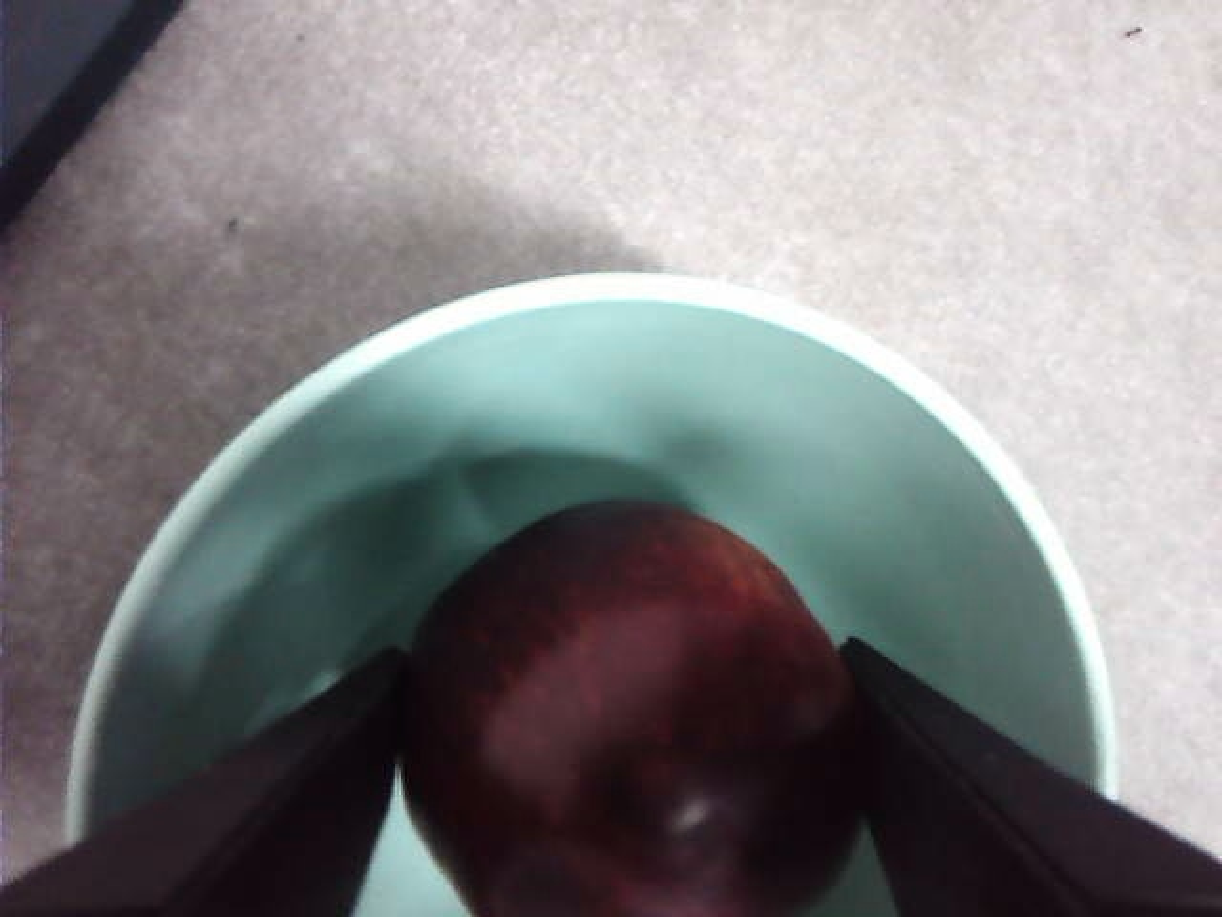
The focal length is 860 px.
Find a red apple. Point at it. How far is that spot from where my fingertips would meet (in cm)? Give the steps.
Where the fingertips would meet: at (632, 668), depth ≈ 12.3 cm
Red apple: at (631, 746), depth ≈ 8.9 cm
Forward = object depth - fingertip depth = 8.9 - 12.3 = -3.4 cm
Right of the fingertips ≈ 0.0 cm
Down from the fingertips ≈ 0.0 cm
Straight-line distance = √(forward² + right² + down²) = √((-3.4)² + 0.0² + 0.0²) = 3.4 cm
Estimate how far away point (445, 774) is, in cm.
9.7
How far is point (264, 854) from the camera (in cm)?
8.3
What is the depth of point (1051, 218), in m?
0.175
